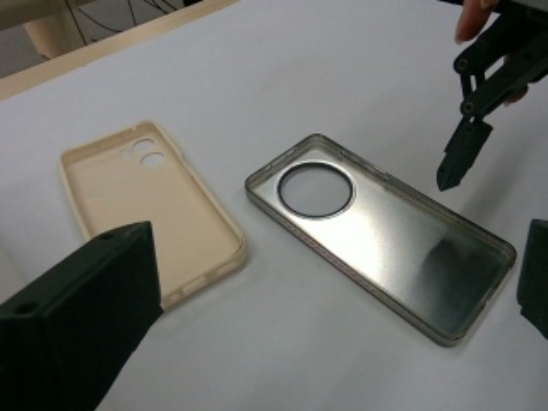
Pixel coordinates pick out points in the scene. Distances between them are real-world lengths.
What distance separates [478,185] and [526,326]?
109 mm

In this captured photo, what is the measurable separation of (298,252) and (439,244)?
0.090m

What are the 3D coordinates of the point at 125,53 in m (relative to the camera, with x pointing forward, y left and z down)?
(0.441, 0.168, -0.174)

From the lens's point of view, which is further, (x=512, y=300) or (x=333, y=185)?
(x=333, y=185)

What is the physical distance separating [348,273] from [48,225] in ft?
0.668

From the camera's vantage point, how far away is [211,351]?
19.6cm

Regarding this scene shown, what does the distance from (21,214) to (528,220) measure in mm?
349

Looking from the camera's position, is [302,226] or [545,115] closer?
[302,226]

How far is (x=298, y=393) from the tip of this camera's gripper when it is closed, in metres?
0.106

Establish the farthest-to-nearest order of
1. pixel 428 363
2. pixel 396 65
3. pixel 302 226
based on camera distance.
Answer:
pixel 396 65, pixel 302 226, pixel 428 363

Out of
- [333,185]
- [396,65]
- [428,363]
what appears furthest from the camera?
[396,65]

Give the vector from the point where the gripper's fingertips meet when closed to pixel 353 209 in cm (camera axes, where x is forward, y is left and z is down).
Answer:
(14.3, -3.6, -0.5)

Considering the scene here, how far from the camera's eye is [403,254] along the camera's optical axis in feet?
0.740

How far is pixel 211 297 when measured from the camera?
21.8cm

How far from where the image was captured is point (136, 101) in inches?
14.49

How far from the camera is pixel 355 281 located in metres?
0.216

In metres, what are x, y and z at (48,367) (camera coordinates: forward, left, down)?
(0.061, 0.035, 0.025)

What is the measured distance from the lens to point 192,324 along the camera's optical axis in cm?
20.7

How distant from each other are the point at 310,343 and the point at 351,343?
0.022 m

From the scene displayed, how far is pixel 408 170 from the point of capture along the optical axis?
27.8 cm

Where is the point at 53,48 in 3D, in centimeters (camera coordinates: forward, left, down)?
(183.1, 102.3, -73.4)

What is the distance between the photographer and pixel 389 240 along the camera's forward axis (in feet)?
0.768

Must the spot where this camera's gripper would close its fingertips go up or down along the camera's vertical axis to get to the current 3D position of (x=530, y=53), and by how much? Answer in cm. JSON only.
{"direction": "up", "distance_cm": 7.8}

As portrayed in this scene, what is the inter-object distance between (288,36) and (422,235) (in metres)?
0.318

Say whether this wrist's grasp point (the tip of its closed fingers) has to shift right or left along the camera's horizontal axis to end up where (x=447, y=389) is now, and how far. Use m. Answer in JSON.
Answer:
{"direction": "right", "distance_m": 0.064}

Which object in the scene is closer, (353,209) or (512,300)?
(512,300)

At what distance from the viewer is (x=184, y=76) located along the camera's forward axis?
398 millimetres
